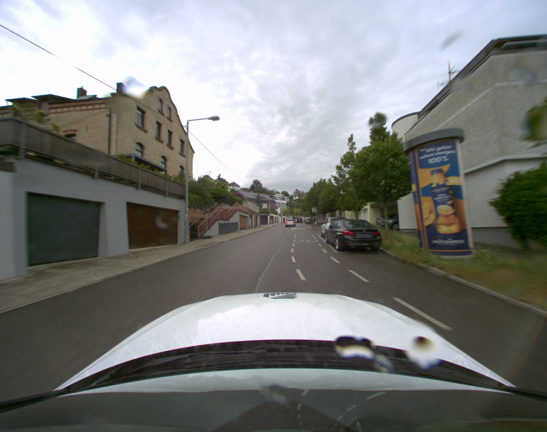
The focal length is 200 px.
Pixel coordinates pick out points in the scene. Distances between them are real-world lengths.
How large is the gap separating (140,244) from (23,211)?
492 cm

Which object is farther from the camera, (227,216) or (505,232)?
(227,216)

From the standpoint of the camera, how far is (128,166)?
31.9ft

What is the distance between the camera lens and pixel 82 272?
6.15 meters

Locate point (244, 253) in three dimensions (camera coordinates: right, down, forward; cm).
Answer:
(-144, 169, 902)

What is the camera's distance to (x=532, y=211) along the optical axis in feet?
22.7

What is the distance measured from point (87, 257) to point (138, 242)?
104 inches

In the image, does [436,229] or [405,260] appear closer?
[436,229]

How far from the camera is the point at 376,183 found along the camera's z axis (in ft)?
33.9

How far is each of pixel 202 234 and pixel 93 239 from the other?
331 inches

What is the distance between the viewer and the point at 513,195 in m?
7.44

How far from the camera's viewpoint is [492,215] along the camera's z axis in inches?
339

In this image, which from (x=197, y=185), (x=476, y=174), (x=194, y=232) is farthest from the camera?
(x=197, y=185)

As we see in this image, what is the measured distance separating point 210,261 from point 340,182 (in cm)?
1418

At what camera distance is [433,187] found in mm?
6362

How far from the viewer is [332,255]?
26.9ft

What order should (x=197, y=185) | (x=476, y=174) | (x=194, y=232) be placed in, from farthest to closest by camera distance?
(x=197, y=185), (x=194, y=232), (x=476, y=174)

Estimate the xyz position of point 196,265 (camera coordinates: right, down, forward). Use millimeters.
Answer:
(-2730, 1704, 6900)

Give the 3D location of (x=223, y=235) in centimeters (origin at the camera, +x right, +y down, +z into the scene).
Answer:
(-509, 192, 1940)

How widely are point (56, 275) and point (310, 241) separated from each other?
36.5 ft

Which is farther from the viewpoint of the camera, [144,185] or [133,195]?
[144,185]

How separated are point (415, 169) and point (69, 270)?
37.5 ft

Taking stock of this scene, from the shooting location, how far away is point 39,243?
6.55m
